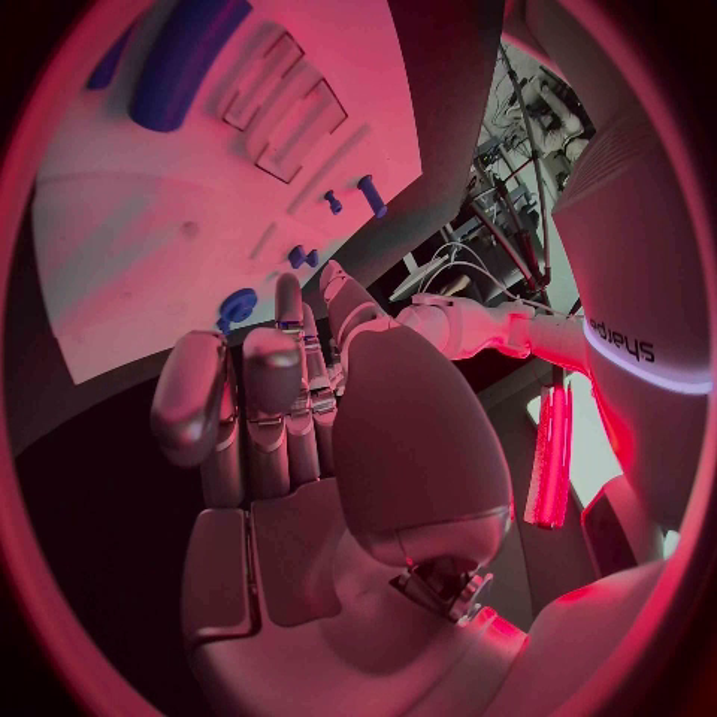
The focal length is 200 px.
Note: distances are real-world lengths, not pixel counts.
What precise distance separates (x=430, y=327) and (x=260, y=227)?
305 mm

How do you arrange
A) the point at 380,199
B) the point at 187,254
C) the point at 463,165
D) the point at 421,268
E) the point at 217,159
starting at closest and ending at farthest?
the point at 217,159 < the point at 187,254 < the point at 380,199 < the point at 463,165 < the point at 421,268

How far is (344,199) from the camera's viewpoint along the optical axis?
230mm

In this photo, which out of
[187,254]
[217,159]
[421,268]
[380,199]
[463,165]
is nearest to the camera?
[217,159]

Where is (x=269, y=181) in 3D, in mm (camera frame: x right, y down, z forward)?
(-76, -127, 145)

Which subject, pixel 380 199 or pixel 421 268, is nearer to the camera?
pixel 380 199

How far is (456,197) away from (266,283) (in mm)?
520

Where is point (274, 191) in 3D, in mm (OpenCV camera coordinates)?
(-76, -127, 159)

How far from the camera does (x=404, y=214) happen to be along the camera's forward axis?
385 millimetres

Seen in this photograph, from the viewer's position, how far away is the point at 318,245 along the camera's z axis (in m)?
0.299

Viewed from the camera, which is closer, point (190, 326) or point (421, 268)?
point (190, 326)

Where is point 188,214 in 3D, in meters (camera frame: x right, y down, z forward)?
(-0.132, -0.092, 0.113)

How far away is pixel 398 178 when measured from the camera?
9.98 inches

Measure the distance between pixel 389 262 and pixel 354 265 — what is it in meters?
0.222

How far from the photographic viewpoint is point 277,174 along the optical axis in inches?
4.93

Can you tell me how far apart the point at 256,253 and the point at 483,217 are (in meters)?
0.713

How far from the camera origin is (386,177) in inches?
9.27

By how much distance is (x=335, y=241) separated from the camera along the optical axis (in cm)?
32.3

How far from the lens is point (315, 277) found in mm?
392

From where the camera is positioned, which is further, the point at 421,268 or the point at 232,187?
the point at 421,268

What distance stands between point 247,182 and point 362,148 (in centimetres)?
12.1

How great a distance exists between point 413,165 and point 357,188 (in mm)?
101

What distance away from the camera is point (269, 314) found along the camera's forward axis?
0.393 metres
